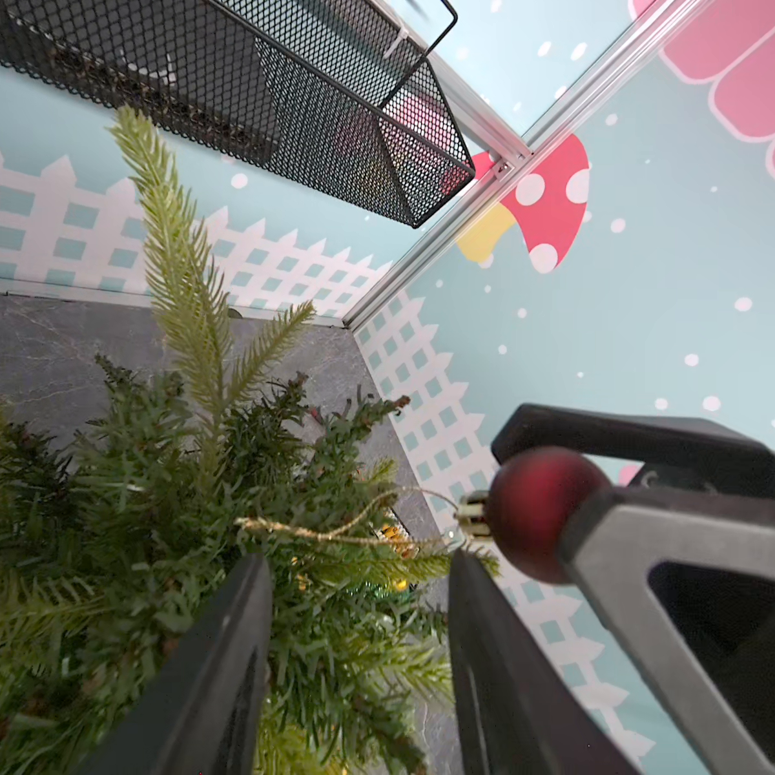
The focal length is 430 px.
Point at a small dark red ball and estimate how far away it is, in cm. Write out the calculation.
Pixel: (542, 509)
Endpoints: (516, 568), (566, 449)
Size in the image = sqrt((566 - 516)^2 + (568 - 449)^2) = 129 px
Actual size: about 2.6 cm
Depth = focal length * actual size / size in the image = 430 * 2.6 / 129 = 8.7 cm
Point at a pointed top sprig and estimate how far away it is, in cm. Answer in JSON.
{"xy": [163, 221], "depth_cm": 15.6}
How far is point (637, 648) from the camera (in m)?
0.08
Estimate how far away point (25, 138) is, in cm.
38.6
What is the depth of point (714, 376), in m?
0.55
